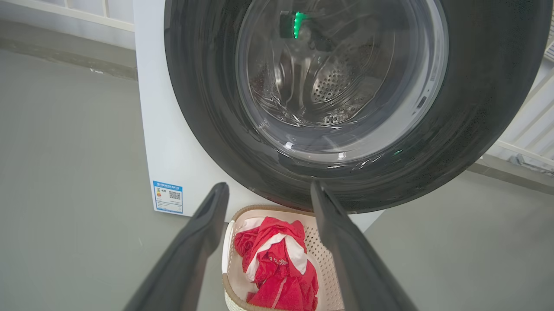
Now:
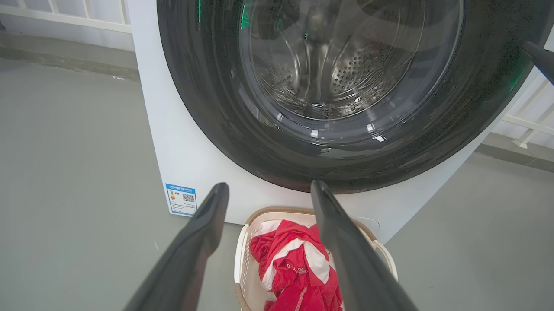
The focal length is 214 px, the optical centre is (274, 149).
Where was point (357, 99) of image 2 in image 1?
[335, 110]
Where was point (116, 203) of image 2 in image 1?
[96, 199]
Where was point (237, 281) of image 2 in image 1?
[224, 271]
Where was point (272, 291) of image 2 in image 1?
[254, 282]
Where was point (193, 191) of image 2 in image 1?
[180, 188]
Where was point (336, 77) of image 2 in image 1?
[317, 87]
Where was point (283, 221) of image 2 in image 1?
[266, 218]
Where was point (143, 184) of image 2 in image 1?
[124, 181]
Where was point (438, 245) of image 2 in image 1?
[401, 242]
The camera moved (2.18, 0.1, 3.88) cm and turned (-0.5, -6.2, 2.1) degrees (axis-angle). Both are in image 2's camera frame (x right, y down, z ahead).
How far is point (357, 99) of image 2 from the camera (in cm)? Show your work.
Match in image 1: (335, 110)
Lens distortion: small
Without the rotation = (335, 110) rotated by (0.5, 6.2, -2.1) degrees = (359, 104)
Disparity in y = 104 - 99 = 5 px, too small to triangulate
Estimated depth: about 36.2 cm
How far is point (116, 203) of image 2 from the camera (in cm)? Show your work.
Match in image 1: (96, 199)
Lens distortion: small
Without the rotation = (96, 199) rotated by (0.5, 6.2, -2.1) degrees = (134, 199)
Disparity in x = 134 - 116 = 18 px
Pixels from centre = 134 - 274 = -140 px
Depth = (focal length * move right - pixels from centre * move ahead) / disparity = (214 * 2.18 - (-140) * 3.88) / 18 = (466.52 - (-543.2)) / 18 = 1009.72 / 18 = 56.1 cm
